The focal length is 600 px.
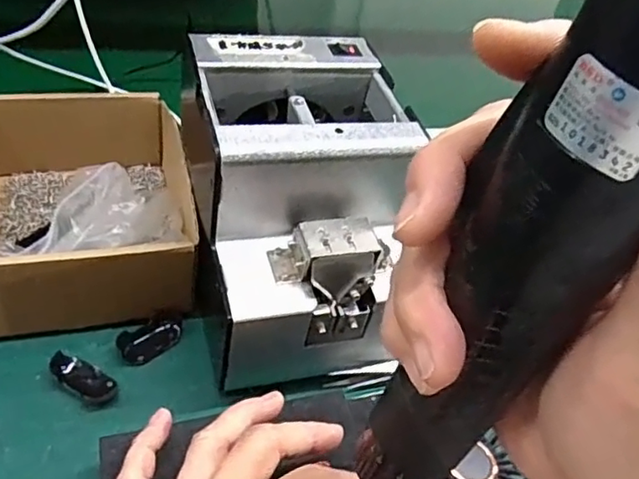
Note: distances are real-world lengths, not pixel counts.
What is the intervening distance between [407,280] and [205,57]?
0.831 ft

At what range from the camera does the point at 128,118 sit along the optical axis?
1.557ft

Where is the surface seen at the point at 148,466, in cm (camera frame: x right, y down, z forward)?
(-8.0, 10.6, 27.8)

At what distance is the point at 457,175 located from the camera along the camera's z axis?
15.3cm

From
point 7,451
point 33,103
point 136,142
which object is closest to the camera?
point 7,451

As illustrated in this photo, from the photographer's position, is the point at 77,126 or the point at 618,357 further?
the point at 77,126

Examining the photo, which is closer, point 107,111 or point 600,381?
point 600,381

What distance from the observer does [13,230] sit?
0.436 metres

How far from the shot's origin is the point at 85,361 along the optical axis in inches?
14.72

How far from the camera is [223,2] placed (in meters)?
0.833

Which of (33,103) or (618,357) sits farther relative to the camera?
(33,103)

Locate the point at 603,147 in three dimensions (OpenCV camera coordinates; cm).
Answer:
(5.3, -1.7, 11.2)

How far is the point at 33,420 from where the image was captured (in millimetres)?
347

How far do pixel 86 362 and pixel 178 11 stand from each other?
0.555 meters

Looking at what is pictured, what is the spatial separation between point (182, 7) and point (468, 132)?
2.377 ft

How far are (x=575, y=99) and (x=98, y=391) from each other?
0.332 metres

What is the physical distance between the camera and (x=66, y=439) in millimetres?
343

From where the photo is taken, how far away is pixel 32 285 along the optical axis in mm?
349

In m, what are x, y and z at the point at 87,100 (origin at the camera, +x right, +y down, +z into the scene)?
(-0.179, -0.107, 0.458)

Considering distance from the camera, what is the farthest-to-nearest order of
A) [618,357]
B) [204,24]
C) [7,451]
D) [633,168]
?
1. [204,24]
2. [7,451]
3. [618,357]
4. [633,168]

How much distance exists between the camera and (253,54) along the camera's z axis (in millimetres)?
374

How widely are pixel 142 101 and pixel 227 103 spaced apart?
0.378 ft
